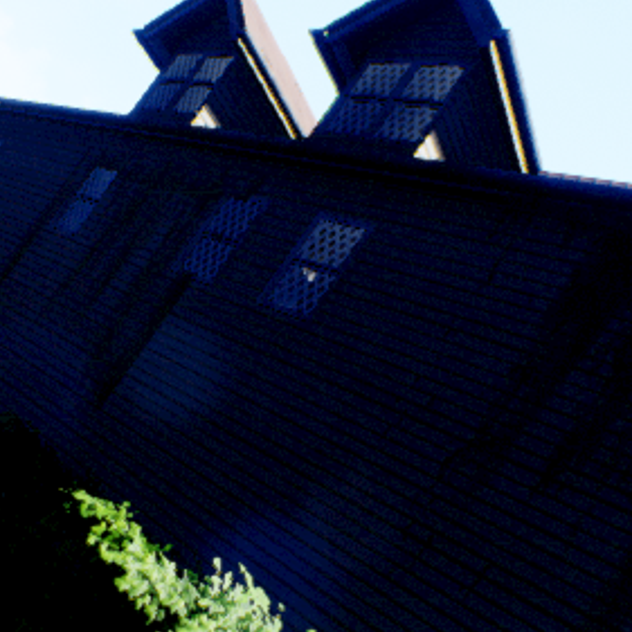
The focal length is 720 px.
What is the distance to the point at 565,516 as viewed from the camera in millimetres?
6943

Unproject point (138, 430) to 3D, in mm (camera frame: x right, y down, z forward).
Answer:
(-2546, 1623, 9911)

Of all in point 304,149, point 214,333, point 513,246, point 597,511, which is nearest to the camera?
point 597,511

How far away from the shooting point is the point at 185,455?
9281 mm

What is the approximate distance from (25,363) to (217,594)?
9.62m

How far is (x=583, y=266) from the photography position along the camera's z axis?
336 inches

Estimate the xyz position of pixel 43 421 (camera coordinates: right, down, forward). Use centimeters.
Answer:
(-434, 165, 1089)

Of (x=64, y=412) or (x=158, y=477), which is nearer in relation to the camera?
(x=158, y=477)

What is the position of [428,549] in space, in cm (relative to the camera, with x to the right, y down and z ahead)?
(113, 239, 723)

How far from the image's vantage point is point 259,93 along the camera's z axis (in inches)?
599

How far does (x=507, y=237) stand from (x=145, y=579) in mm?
6735

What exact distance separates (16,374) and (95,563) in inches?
347

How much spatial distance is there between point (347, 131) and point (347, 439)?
6.31m

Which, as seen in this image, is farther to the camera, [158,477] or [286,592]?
[158,477]

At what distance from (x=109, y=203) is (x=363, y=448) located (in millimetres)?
7754

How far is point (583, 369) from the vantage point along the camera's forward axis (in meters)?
7.80

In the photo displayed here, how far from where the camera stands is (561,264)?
868 centimetres

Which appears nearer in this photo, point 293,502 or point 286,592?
point 286,592

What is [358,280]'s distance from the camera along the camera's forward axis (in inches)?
387

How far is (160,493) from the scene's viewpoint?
9070 mm

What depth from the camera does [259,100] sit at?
15247mm

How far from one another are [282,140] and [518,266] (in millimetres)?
4336

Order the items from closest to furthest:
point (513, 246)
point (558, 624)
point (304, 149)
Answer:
1. point (558, 624)
2. point (513, 246)
3. point (304, 149)
